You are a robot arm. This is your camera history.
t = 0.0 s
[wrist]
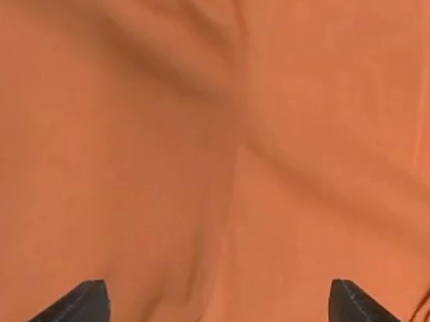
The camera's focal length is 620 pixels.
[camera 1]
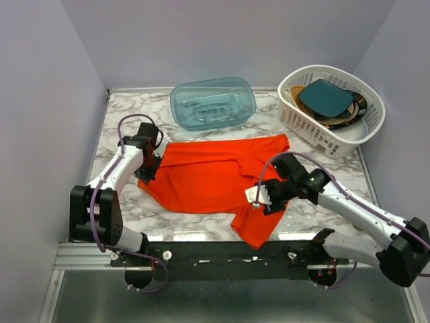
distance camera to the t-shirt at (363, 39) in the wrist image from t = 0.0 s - 227 millimeters
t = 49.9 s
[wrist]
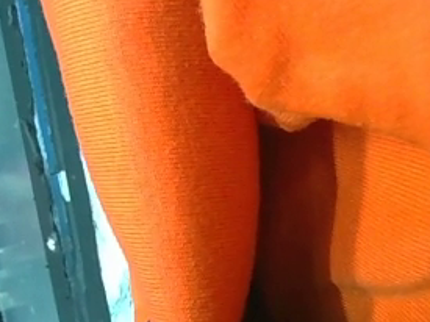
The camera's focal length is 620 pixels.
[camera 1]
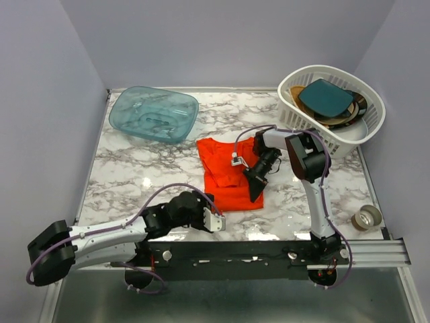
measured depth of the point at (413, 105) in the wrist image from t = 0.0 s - 235 millimeters
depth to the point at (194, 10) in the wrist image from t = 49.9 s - 86 millimeters
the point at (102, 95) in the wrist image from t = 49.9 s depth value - 93 millimeters
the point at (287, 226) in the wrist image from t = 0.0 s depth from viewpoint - 234 millimeters
